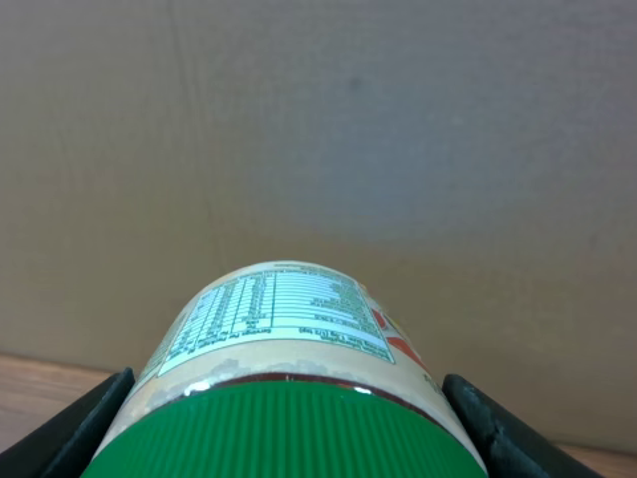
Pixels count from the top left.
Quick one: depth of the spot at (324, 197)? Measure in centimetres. Roughly 21.0 cm
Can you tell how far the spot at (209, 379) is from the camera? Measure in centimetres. Roughly 6.5 cm
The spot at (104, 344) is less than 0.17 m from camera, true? No
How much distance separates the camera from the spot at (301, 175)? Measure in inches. Roughly 8.1 in
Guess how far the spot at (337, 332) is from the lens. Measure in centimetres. Roughly 7.7 cm
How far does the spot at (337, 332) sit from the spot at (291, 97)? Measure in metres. Roughly 0.138 m
